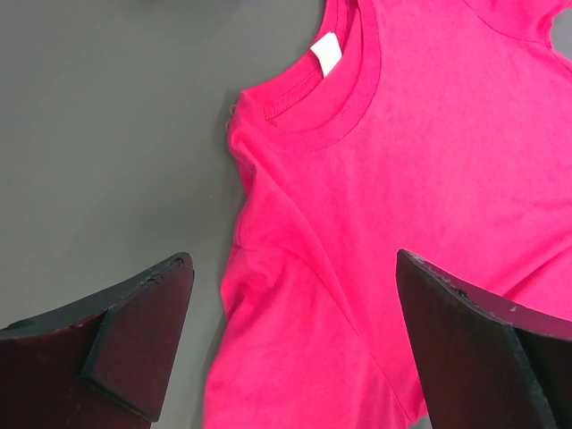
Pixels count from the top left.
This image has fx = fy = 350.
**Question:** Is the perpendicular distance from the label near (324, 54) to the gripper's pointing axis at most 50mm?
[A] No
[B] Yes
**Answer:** B

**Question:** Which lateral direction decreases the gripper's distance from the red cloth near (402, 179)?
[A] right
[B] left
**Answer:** A

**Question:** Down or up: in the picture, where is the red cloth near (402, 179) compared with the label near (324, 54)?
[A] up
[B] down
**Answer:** B

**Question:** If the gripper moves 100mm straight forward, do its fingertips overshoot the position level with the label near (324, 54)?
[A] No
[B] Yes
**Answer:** A

